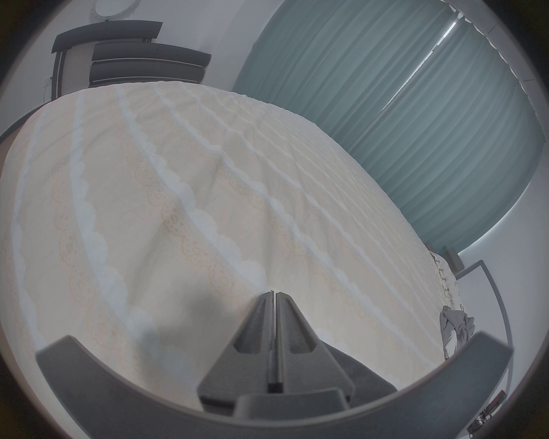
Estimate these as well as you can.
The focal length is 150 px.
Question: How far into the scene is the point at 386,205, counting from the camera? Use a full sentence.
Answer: In this image, the depth of the point at 386,205 is roughly 57.0 cm.

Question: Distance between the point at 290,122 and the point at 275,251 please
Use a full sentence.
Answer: In the real scene, the point at 290,122 and the point at 275,251 are separated by 56.1 cm, point to point.

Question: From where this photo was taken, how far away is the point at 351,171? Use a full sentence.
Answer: The camera depth at the point at 351,171 is 55.1 cm.

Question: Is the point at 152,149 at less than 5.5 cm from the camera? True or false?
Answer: False.

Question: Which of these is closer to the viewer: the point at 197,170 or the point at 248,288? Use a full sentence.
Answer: Of the point at 197,170 and the point at 248,288, the shallower in depth is the point at 248,288.

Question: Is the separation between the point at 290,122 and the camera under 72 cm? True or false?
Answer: True.

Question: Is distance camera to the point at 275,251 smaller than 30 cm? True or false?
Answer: True.

